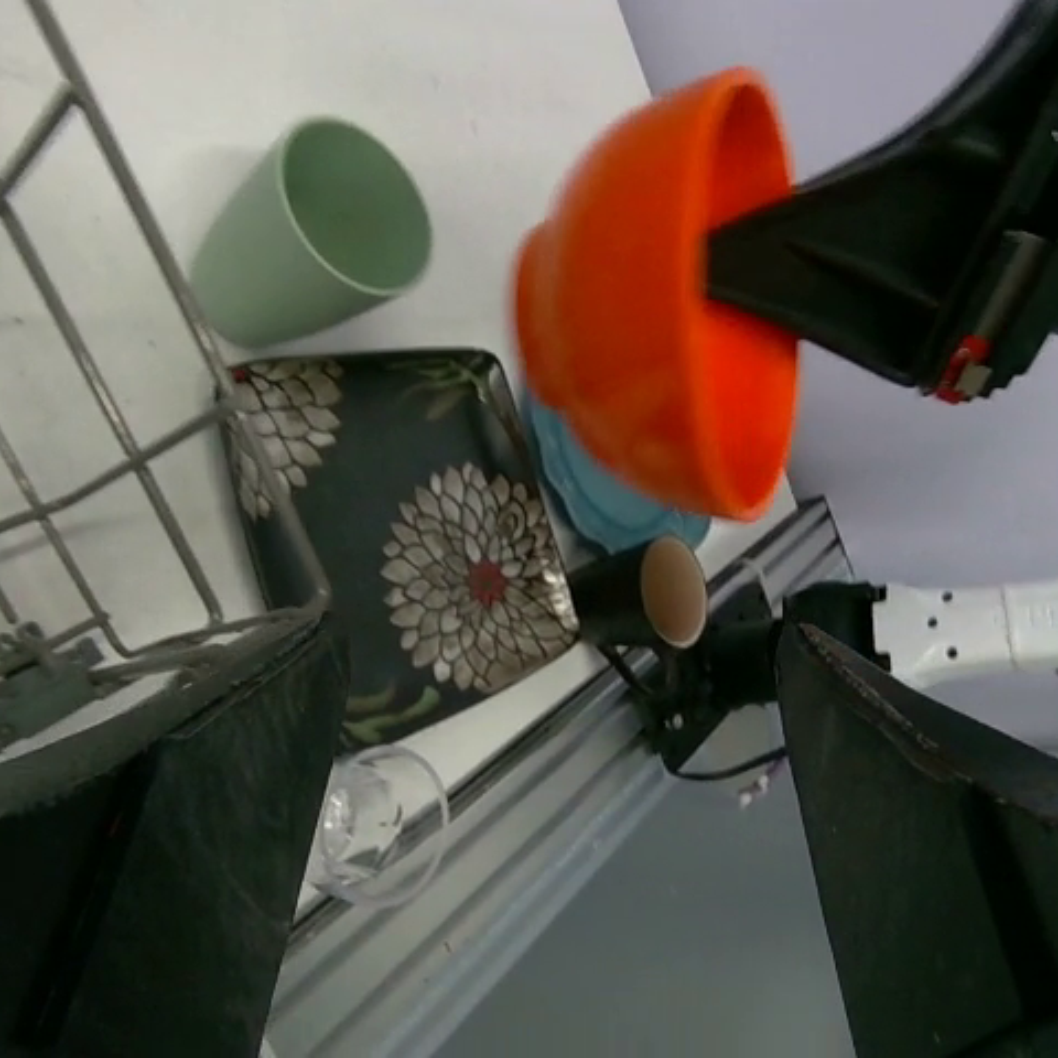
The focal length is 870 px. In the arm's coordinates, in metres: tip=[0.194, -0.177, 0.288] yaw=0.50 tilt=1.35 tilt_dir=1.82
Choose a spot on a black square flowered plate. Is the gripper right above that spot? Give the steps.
Black square flowered plate: pixel (400, 452)
Where the gripper would land: (26, 745)
Gap right in the image ≈ 0.144 m
Gap up in the image ≈ 0.172 m
Image right, in the arm's axes = (cos(yaw), sin(yaw)) = (cos(0.50), sin(0.50)) = (0.878, 0.479)
Image up, in the arm's axes = (-sin(yaw), cos(yaw)) = (-0.479, 0.878)
Move = gap right * image right + gap up * image up = 0.144 * (0.878, 0.479) + 0.172 * (-0.479, 0.878) = (0.044, 0.220) m
New position = tip + move = (0.194, -0.177) + (0.044, 0.220) = (0.238, 0.043) m
Distance to move = sqrt(0.044^2 + 0.220^2) = 0.224 m
Lined up (within 0.02 m)? 0.224 >= 0.02, so no
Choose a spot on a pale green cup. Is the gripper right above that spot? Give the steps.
Pale green cup: pixel (281, 270)
Where the gripper would land: (26, 745)
Gap right in the image ≈ 0.027 m
Gap up in the image ≈ 0.190 m
Image right, in the arm's axes = (cos(yaw), sin(yaw)) = (cos(0.50), sin(0.50)) = (0.878, 0.479)
Image up, in the arm's axes = (-sin(yaw), cos(yaw)) = (-0.479, 0.878)
Move = gap right * image right + gap up * image up = 0.027 * (0.878, 0.479) + 0.190 * (-0.479, 0.878) = (-0.067, 0.180) m
New position = tip + move = (0.194, -0.177) + (-0.067, 0.180) = (0.127, 0.003) m
Distance to move = sqrt((-0.067)^2 + 0.180^2) = 0.192 m
Lined up (within 0.02 m)? 0.192 >= 0.02, so no
